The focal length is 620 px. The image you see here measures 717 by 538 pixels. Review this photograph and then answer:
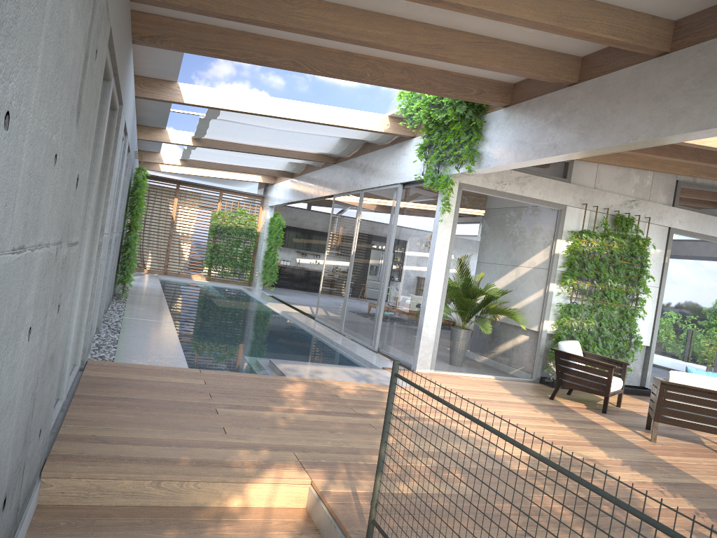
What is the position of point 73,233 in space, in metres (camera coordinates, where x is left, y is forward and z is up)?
(1.46, 3.18, 0.18)

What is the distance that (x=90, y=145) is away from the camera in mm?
3391

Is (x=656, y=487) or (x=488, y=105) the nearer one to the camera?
(x=656, y=487)

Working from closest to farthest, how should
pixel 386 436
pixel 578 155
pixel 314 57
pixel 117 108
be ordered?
1. pixel 386 436
2. pixel 117 108
3. pixel 578 155
4. pixel 314 57

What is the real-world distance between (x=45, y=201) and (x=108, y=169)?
379 centimetres

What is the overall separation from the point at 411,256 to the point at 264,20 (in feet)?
16.3

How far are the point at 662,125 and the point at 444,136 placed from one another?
3.71 meters

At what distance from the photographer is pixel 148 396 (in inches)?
201

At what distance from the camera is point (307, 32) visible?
5.23 metres

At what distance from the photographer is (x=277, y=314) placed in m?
13.9

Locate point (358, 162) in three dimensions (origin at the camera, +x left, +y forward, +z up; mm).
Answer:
(7, 12129, 2072)

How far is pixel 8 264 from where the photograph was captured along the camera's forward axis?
1.69 metres

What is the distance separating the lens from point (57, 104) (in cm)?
209

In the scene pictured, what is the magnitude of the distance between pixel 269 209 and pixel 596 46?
609 inches

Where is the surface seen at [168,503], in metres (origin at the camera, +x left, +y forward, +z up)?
(1.08, 3.53, -1.33)

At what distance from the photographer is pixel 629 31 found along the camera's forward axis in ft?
16.0

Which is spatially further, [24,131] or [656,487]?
[656,487]

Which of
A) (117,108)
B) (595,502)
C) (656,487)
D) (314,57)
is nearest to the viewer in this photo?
(595,502)

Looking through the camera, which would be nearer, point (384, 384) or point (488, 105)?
point (384, 384)

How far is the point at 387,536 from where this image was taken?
113 inches

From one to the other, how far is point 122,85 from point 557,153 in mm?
4117

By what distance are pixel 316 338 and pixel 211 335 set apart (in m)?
2.20

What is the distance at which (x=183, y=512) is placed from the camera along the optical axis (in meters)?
3.48
